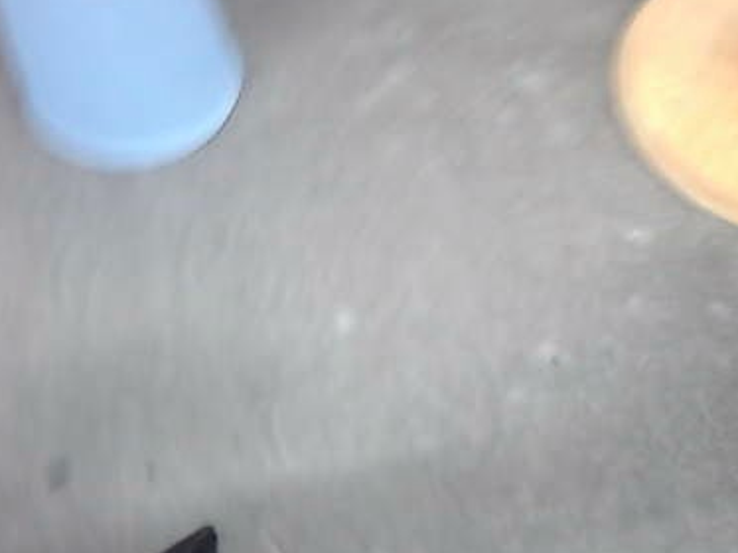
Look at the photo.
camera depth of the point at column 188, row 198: 369 millimeters.
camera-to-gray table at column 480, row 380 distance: 328 millimeters.
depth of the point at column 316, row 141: 383 millimeters.
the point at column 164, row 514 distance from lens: 305 millimeters.
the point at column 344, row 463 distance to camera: 313 millimeters.
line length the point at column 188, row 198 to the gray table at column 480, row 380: 137 millimeters.
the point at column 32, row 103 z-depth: 378 millimeters.
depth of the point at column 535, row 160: 377 millimeters.
